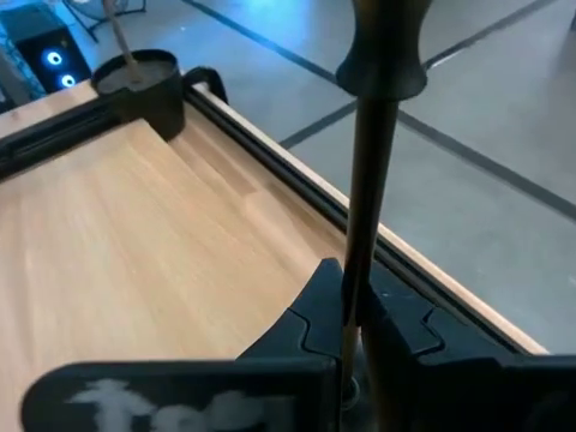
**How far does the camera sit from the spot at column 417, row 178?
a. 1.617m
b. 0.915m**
a

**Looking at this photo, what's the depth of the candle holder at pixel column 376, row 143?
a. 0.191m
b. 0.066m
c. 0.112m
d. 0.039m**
b

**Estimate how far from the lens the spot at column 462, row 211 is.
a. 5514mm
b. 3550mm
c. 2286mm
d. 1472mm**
d

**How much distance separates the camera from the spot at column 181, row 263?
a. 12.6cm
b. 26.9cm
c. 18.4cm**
b

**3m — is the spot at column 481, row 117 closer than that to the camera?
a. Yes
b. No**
a

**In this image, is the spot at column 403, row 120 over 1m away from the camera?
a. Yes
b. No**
a

